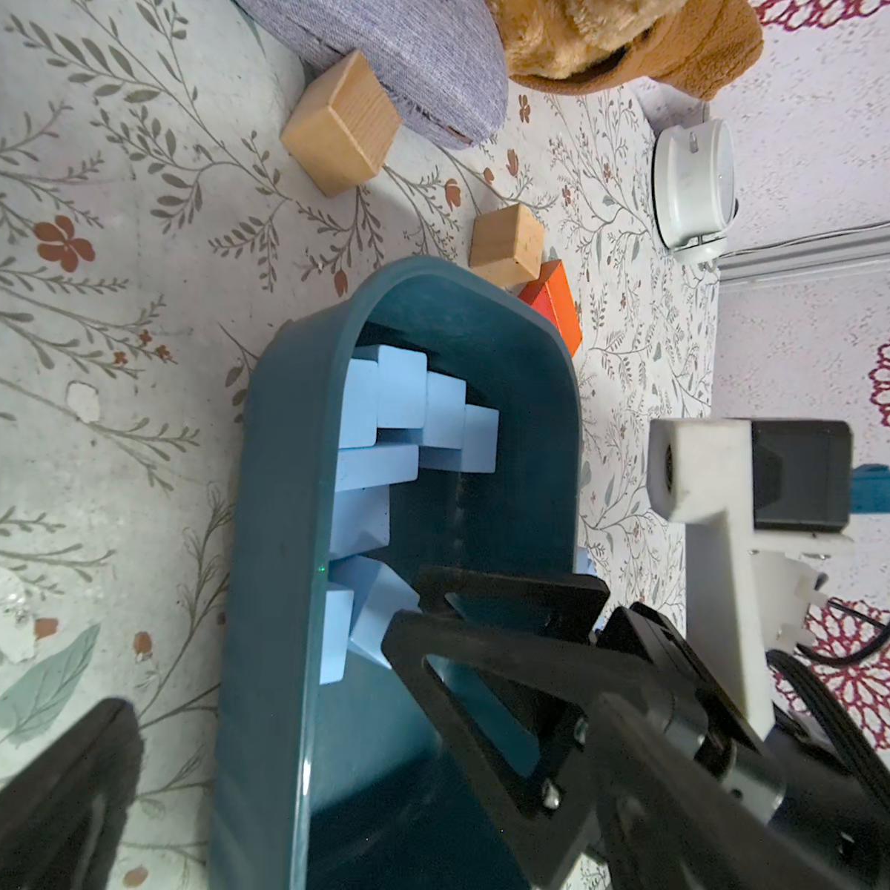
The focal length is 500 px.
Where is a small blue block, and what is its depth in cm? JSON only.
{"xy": [341, 656], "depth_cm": 17.7}
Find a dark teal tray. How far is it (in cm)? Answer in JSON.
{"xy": [341, 805], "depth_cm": 21.2}
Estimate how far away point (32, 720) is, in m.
0.141
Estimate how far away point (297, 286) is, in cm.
20.0
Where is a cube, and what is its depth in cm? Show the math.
Location: (341, 127)
Endpoints: (300, 163), (387, 94)
Span in pixels = √((387 - 300)² + (163 - 94)²) = 111 px
Actual span ≈ 4.1 cm
Distance from the camera = focal length × actual span / span in pixels = 500 × 4.1 / 111 = 18.5 cm
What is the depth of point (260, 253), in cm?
18.8
